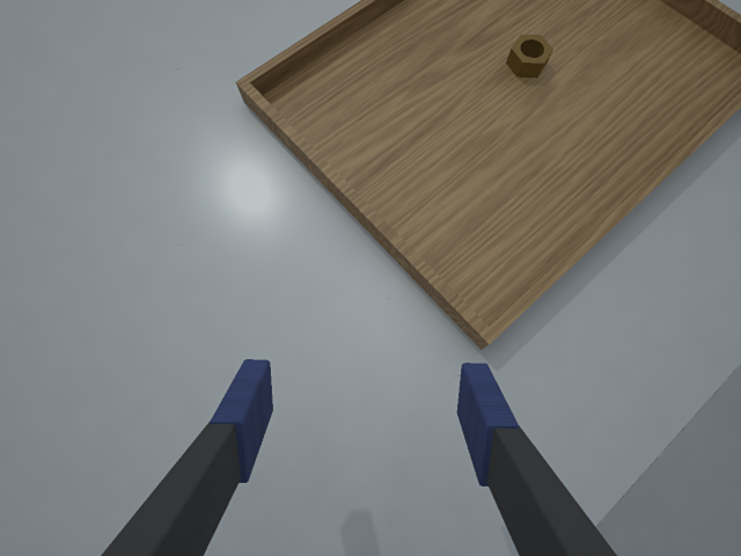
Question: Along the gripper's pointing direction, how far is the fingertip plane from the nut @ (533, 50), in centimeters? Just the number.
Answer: 20.8

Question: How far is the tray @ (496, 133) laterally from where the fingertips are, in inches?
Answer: 3.5 right

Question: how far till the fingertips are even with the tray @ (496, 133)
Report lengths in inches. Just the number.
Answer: 6.7

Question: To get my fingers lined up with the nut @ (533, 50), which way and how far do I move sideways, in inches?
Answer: 4.8 right

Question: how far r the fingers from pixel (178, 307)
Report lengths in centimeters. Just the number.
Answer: 15.4

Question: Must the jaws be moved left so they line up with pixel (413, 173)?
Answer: no

